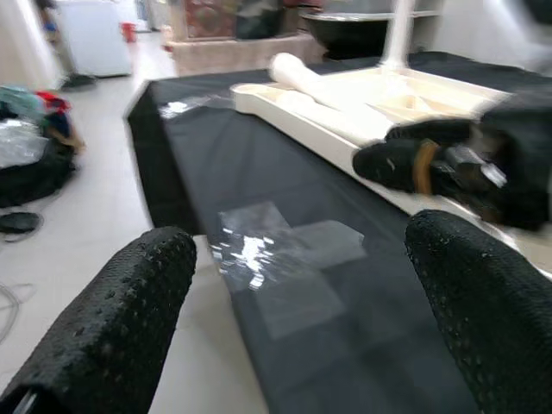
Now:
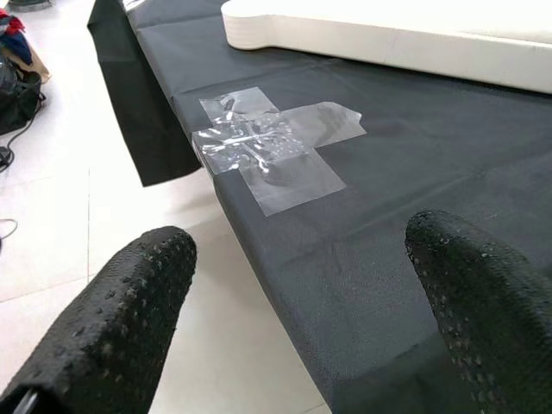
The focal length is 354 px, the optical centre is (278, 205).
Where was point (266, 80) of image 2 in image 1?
[280, 194]
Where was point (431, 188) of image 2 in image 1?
[422, 317]
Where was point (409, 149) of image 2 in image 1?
[403, 274]
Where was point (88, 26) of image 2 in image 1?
[127, 119]
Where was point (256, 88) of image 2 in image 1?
[271, 203]
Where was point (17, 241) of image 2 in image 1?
[33, 306]
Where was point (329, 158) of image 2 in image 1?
[332, 280]
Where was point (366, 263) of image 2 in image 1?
[359, 395]
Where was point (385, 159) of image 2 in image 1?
[382, 284]
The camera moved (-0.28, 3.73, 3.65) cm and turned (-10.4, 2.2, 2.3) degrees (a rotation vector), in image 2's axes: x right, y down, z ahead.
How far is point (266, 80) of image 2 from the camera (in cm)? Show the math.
Match in image 1: (280, 194)
Lens distortion: small
With the camera's turn undone = (280, 194) rotated by (10.4, -2.2, -2.3) degrees = (264, 129)
Shift in y = 129 - 80 = 49 px
Pixels from centre = 129 - 205 = -76 px
Depth = (focal length * move down - pixels from centre * move ahead) / shift = (354 * 3.73 - (-76) * 3.65) / 49 = (1320.42 - (-277.4)) / 49 = 1597.82 / 49 = 32.6 cm
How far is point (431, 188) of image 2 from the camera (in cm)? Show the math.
Match in image 1: (422, 317)
Lens distortion: small
With the camera's turn undone = (422, 317) rotated by (10.4, -2.2, -2.3) degrees = (404, 243)
Shift in y = 243 - 188 = 55 px
Pixels from centre = 243 - 205 = 38 px
Depth = (focal length * move down - pixels from centre * move ahead) / shift = (354 * 3.73 - 38 * 3.65) / 55 = (1320.42 - 138.7) / 55 = 1181.72 / 55 = 21.5 cm
